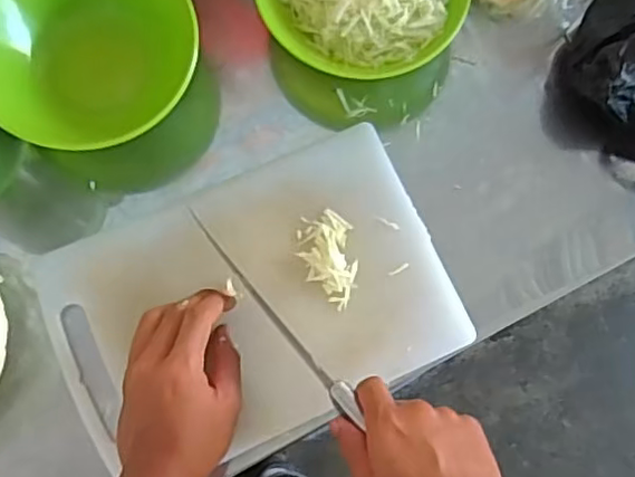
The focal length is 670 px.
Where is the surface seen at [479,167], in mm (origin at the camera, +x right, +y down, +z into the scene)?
(141, -59, 568)

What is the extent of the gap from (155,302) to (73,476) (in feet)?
0.608

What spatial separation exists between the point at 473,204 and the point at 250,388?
24.0cm

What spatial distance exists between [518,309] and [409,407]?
156 millimetres

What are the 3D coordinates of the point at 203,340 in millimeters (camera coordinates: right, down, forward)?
(-79, 74, 481)

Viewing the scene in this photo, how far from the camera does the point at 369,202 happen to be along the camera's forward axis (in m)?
0.563

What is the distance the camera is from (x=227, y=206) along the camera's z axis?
555mm

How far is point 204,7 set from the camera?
2.252 feet

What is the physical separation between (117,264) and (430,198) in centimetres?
26.2

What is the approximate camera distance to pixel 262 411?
1.722ft

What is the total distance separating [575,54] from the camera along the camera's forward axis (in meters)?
0.546

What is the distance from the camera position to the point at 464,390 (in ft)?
4.119

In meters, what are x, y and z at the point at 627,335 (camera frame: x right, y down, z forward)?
(0.628, 0.198, 1.277)

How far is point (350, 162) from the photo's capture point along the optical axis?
57.3 cm

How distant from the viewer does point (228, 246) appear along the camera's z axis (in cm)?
54.4

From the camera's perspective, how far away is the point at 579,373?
1.268 meters
